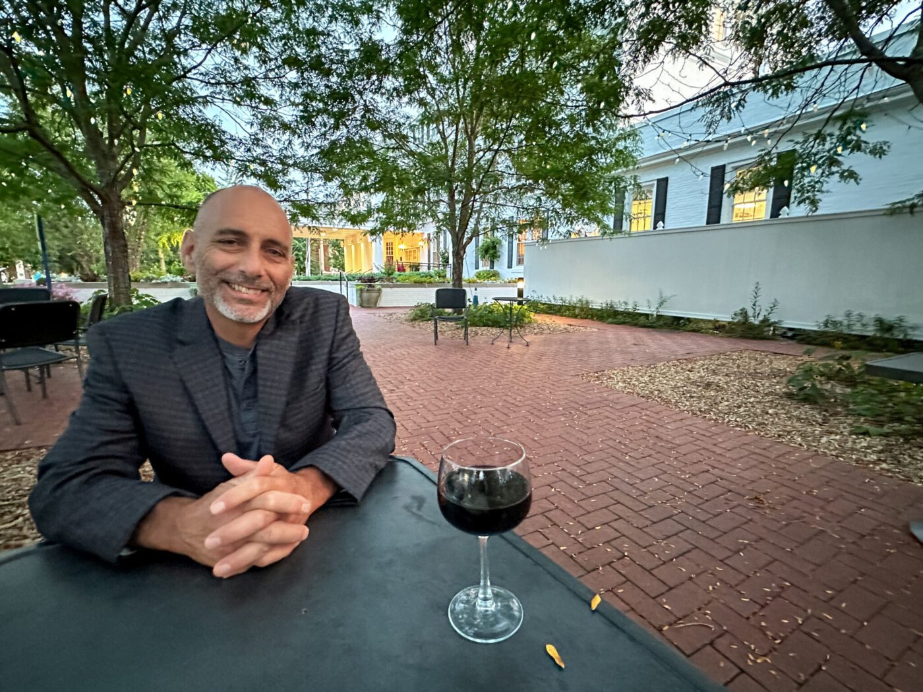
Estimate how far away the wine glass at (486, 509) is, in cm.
75.3
